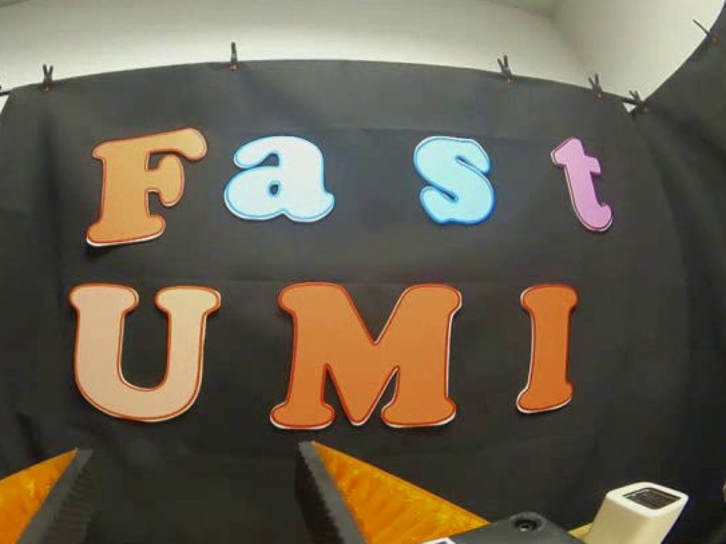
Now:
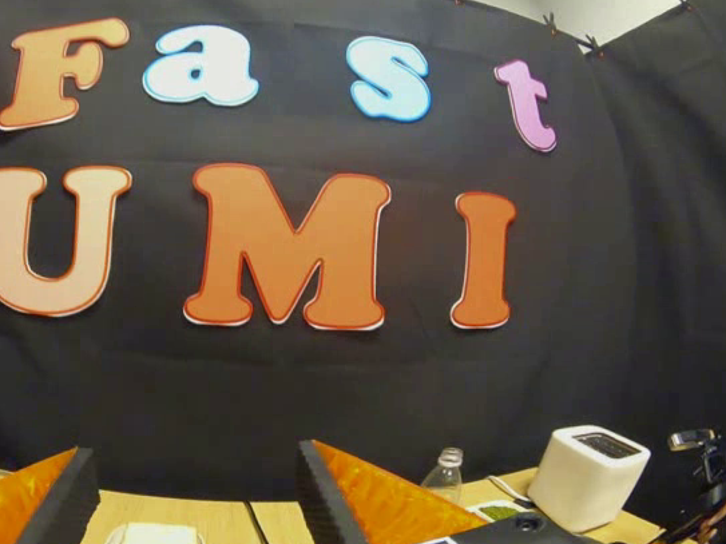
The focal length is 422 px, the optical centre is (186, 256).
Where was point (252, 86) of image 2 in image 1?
[328, 200]
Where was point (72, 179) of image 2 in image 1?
[164, 298]
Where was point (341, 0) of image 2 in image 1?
[403, 97]
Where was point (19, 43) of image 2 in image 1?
[100, 153]
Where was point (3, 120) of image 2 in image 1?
[93, 236]
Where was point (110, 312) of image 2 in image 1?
[200, 418]
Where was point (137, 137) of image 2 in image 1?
[222, 255]
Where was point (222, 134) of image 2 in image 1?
[303, 250]
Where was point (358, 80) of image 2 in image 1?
[427, 186]
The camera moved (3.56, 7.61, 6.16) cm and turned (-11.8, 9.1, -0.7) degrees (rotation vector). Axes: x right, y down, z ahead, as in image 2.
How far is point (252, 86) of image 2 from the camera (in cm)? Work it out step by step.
In image 1: (328, 200)
Lens distortion: too large to triangulate
Estimated depth ≈ 76.8 cm
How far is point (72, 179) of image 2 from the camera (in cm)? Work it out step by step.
In image 1: (164, 298)
Lens distortion: too large to triangulate
Estimated depth ≈ 73.7 cm
